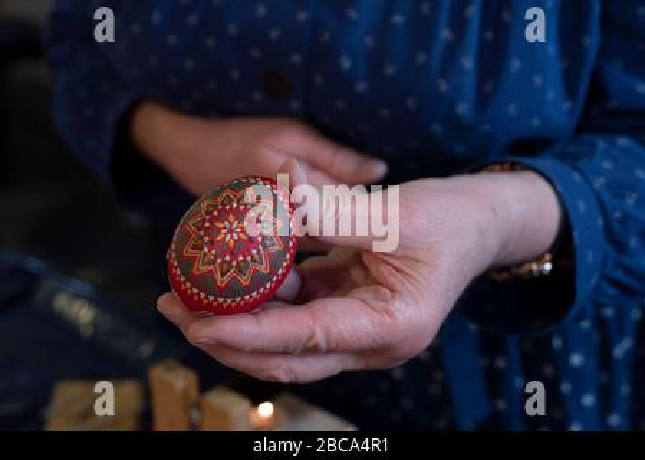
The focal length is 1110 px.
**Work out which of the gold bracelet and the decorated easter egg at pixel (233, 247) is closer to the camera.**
the decorated easter egg

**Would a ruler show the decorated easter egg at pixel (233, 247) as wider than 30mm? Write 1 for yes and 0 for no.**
1

